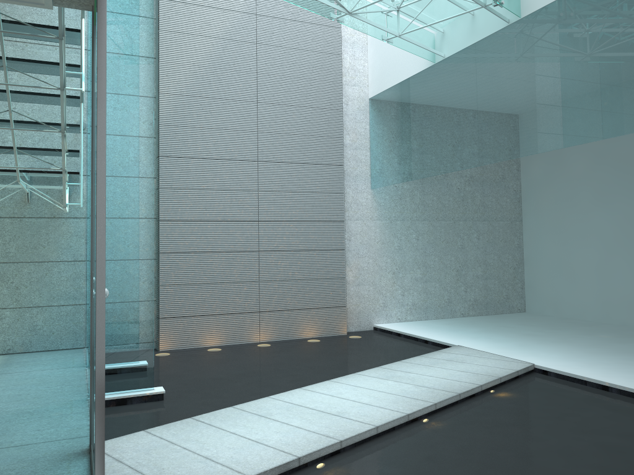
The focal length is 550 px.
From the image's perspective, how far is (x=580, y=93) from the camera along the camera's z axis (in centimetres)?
375

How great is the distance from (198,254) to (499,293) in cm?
397

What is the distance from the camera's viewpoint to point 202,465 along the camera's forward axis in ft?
7.47

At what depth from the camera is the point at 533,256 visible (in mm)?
7140

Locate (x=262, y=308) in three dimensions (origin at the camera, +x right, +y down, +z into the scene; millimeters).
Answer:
(-554, 927, 5616)

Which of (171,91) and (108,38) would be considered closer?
(108,38)

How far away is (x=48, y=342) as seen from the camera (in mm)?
4975

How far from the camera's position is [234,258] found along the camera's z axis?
5.54 m

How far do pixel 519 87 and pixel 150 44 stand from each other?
2.76 metres

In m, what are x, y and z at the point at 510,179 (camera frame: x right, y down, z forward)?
(2.56, -0.52, 7.27)

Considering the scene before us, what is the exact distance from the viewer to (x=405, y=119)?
18.9ft

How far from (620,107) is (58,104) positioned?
3.76m

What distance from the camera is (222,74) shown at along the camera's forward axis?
5.59 m

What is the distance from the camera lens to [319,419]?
2.87 m

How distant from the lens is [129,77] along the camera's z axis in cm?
357

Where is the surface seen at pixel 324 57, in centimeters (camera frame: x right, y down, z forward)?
(9, -178, 607)

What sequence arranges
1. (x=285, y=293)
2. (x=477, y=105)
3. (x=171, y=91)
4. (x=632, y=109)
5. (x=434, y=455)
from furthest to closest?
1. (x=285, y=293)
2. (x=171, y=91)
3. (x=477, y=105)
4. (x=632, y=109)
5. (x=434, y=455)

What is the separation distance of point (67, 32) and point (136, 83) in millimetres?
492

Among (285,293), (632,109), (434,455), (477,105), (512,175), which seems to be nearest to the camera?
(434,455)

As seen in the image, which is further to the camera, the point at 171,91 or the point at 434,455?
the point at 171,91

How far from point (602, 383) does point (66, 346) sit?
4407mm

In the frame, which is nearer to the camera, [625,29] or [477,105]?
[625,29]

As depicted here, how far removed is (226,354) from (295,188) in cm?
186
